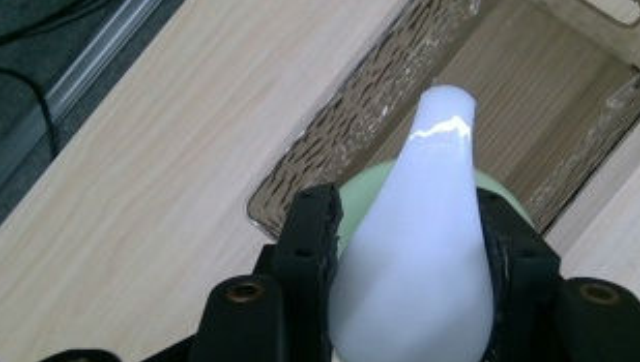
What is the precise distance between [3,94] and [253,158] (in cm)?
117.6

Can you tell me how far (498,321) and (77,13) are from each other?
139.2cm

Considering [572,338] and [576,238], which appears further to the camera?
[576,238]

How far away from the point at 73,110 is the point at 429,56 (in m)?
1.093

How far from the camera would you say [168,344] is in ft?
1.234

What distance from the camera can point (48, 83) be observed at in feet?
3.987

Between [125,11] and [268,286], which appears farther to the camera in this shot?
[125,11]

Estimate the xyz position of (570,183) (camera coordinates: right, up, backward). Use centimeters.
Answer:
(16.3, -0.1, -27.9)

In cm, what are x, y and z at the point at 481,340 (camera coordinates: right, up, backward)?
(3.0, -3.0, -8.0)

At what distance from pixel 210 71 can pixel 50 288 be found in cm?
23.7

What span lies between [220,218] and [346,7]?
0.205 m

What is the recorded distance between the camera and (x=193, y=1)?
1.362ft

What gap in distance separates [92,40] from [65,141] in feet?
0.875

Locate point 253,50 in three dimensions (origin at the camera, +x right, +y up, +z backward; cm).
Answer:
(-5.6, 11.1, -39.4)

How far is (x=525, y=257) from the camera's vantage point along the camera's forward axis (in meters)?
0.074

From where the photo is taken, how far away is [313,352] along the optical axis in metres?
0.081

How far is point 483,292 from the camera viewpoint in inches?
3.21

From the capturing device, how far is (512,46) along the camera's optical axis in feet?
1.113

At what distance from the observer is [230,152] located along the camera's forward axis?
0.386m

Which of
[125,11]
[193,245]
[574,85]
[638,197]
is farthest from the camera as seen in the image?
[125,11]

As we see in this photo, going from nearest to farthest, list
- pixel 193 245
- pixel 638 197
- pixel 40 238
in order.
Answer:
pixel 638 197 < pixel 193 245 < pixel 40 238

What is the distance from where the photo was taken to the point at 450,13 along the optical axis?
0.351 m

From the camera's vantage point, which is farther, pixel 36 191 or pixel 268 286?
pixel 36 191
